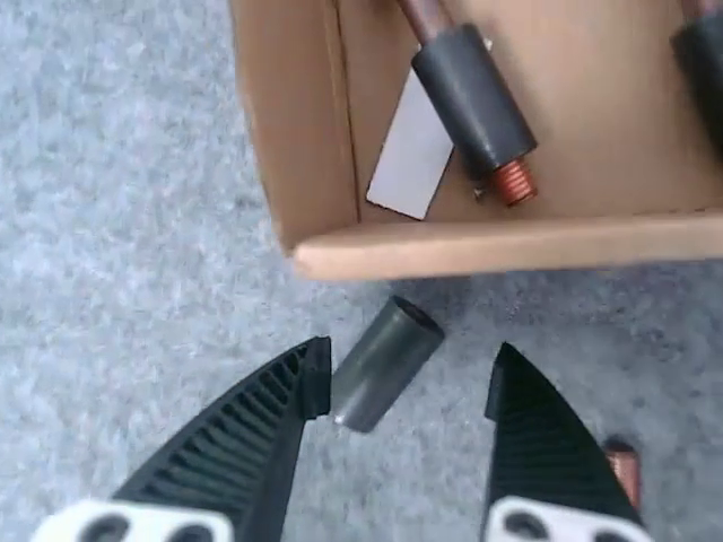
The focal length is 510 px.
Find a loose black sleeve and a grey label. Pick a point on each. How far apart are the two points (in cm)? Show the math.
Loose black sleeve: at (385, 349), depth ~ 13.2 cm
Grey label: at (411, 153), depth ~ 14.0 cm
Offset in the image plane ~ 5.3 cm
Depth offset = 14.0 - 13.2 = 0.8 cm
Distance = sqrt(offset in the image plane**2 + depth offset**2) = sqrt(5.3**2 + 0.8**2) = 5.4 cm
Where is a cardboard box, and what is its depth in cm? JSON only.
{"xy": [508, 245], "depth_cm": 7.5}
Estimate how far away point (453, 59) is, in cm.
12.3
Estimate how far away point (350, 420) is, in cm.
13.4
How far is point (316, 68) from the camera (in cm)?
11.8
